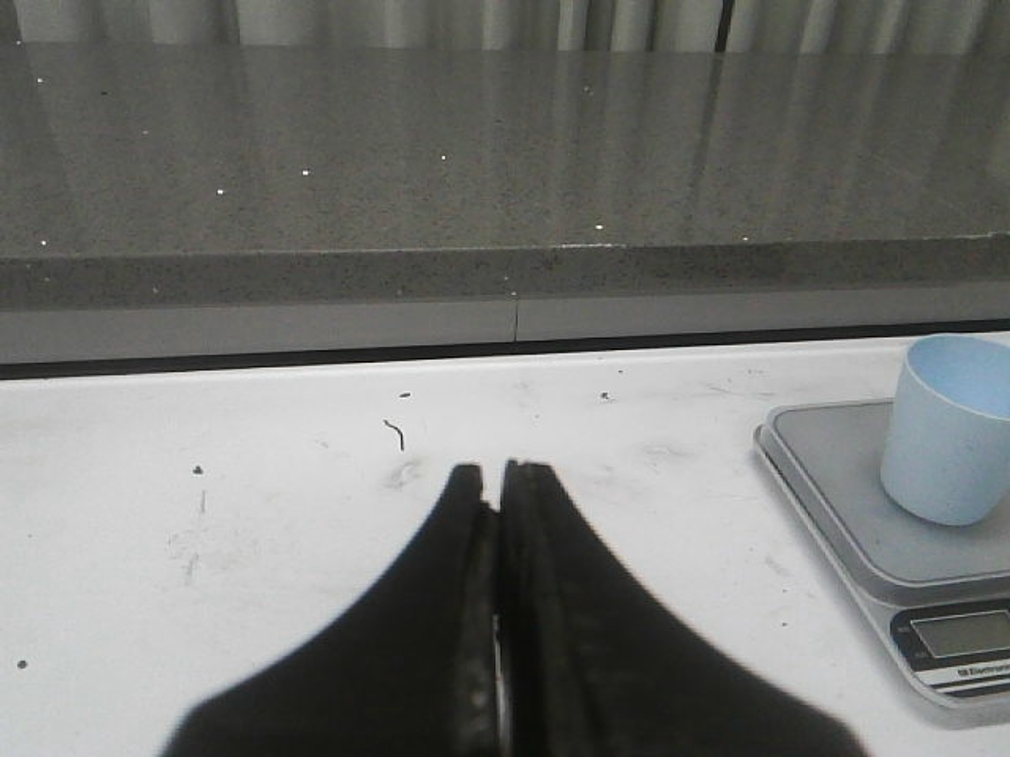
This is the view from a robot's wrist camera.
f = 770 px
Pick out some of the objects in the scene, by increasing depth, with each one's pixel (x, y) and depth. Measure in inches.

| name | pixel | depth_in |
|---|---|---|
| gray digital scale | [936, 596] | 15.4 |
| light blue cup | [946, 461] | 15.4 |

